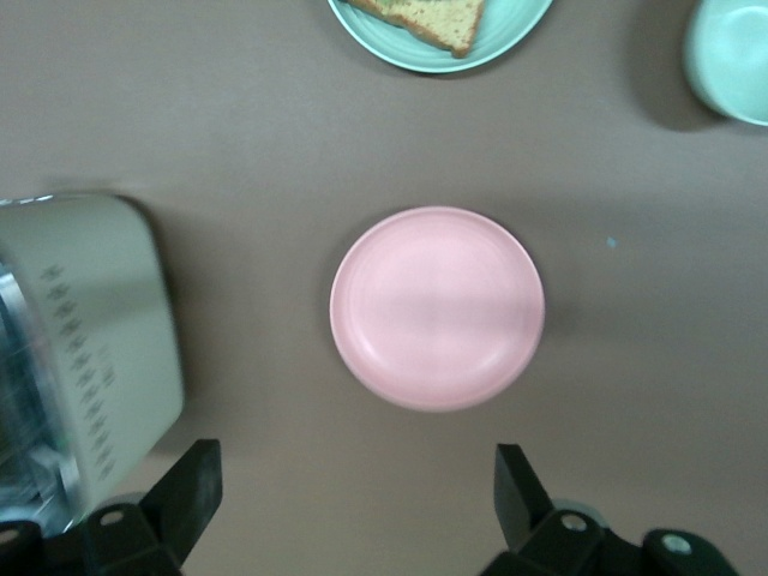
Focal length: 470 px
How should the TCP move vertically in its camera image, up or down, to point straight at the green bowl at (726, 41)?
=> Up
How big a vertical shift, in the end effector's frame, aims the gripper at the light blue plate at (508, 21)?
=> Up 10.5 in
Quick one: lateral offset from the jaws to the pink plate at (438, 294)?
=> Right 2.3 in
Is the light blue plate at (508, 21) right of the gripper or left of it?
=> Right
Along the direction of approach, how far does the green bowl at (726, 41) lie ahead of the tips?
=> 9.0 in
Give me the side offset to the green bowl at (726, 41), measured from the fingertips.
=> Right 11.0 in
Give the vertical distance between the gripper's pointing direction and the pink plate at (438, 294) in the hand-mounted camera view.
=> Up 1.4 in
